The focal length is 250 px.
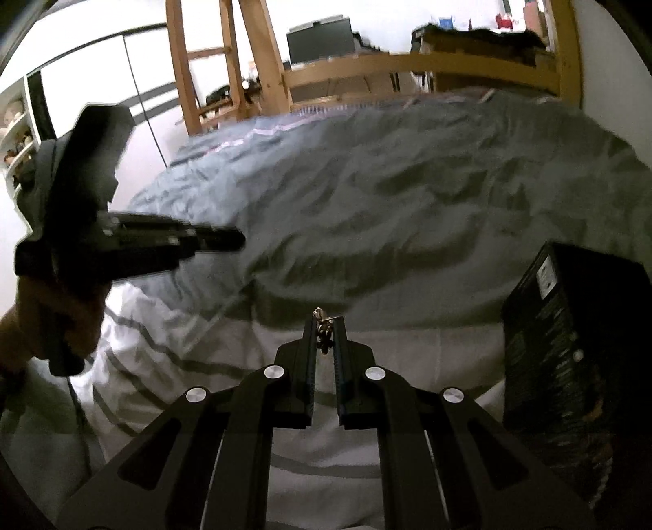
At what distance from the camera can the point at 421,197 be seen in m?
0.26

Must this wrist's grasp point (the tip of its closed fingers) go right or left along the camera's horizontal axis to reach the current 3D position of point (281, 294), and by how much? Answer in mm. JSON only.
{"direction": "left", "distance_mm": 39}

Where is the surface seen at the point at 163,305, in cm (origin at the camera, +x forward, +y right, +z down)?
(22.8, -17.4, 4.6)

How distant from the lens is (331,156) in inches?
15.60

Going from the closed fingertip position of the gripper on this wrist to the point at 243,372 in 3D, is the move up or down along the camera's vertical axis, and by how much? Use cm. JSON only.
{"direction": "down", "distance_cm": 4.7}

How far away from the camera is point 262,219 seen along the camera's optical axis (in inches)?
12.08

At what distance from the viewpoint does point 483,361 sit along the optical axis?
0.13m

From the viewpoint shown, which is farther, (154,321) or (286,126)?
(286,126)

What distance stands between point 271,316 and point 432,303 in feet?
0.42

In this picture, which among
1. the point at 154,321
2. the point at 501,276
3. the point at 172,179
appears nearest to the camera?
the point at 501,276

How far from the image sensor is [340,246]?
23.3 centimetres

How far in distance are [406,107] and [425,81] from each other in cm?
132.4

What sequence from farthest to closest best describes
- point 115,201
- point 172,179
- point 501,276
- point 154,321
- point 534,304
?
point 115,201 → point 172,179 → point 154,321 → point 501,276 → point 534,304

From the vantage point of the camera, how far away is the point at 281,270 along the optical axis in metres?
0.23

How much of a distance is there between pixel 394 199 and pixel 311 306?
15.2 cm

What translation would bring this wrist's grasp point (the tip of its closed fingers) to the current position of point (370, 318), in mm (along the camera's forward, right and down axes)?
(48, 31, 3)

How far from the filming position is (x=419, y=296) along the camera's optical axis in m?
0.18

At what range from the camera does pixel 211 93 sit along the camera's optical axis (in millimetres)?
1550

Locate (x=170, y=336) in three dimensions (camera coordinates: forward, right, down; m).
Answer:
(0.205, -0.152, 0.071)

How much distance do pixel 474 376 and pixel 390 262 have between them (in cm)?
11.5

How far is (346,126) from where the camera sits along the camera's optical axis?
1.480ft

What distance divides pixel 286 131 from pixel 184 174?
0.27 meters

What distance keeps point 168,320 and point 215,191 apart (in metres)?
0.24

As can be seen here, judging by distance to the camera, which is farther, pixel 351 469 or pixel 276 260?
pixel 276 260

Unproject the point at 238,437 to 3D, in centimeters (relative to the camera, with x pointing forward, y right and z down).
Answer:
(4.8, -2.1, 4.3)

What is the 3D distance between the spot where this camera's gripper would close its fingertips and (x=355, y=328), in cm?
5.1

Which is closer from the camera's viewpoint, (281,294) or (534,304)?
(534,304)
